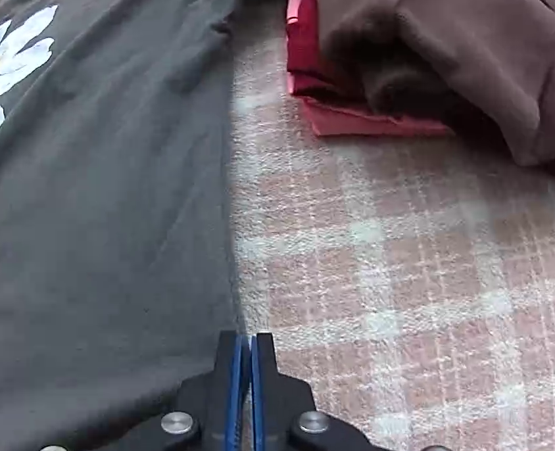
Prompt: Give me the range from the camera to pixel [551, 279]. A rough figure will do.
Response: 14cm from the camera.

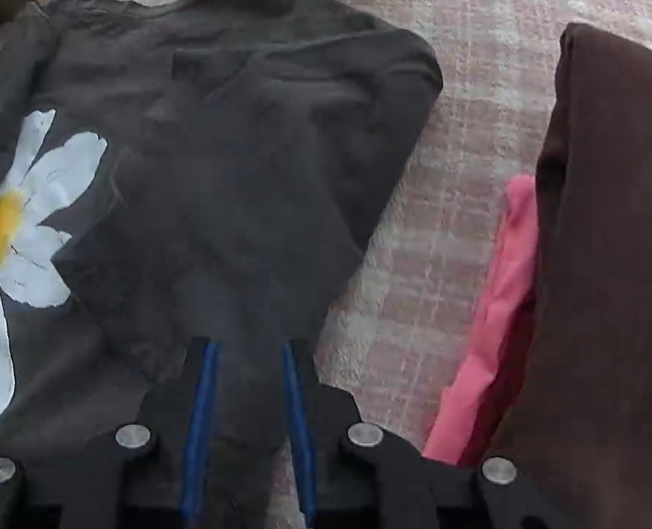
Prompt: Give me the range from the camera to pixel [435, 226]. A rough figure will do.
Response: 18cm from the camera.

